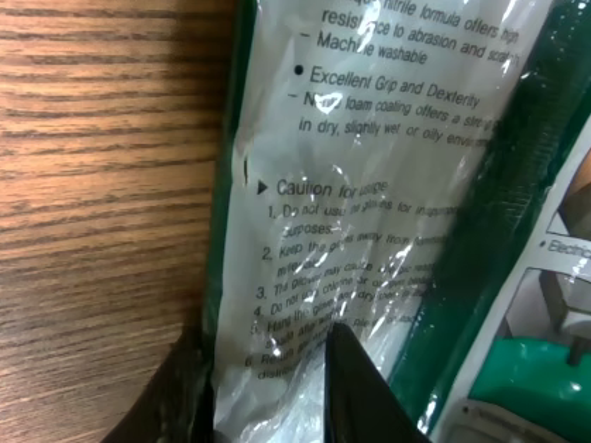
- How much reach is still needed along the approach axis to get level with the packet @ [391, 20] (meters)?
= 0.008
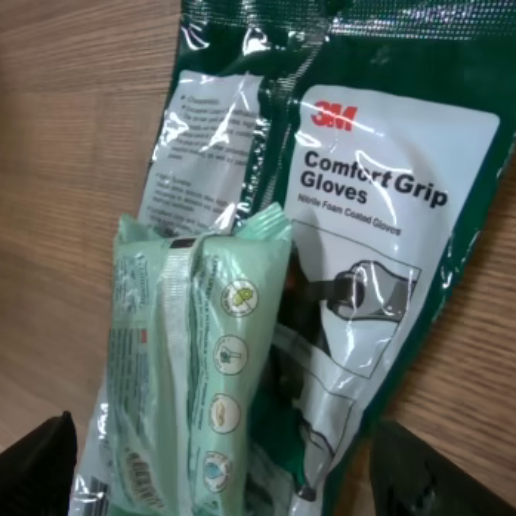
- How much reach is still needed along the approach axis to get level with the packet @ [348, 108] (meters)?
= 0.092
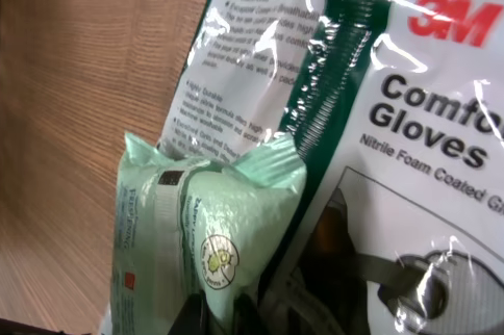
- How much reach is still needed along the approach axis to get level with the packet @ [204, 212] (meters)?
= 0.006
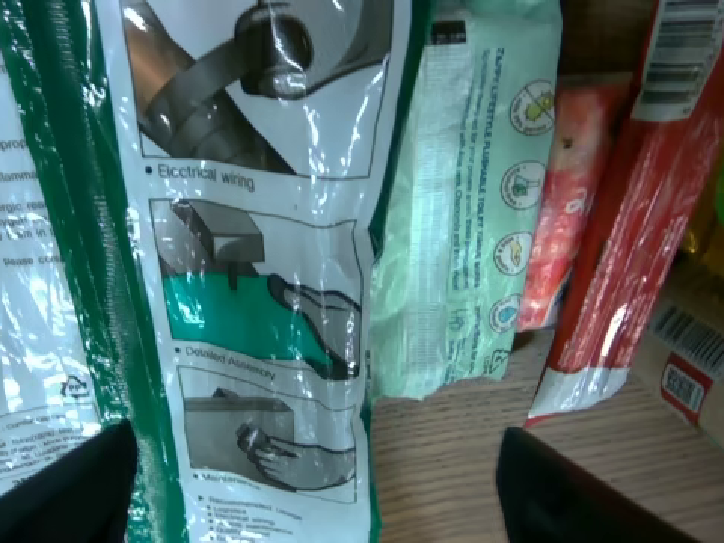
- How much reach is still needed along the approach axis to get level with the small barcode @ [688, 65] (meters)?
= 0.047
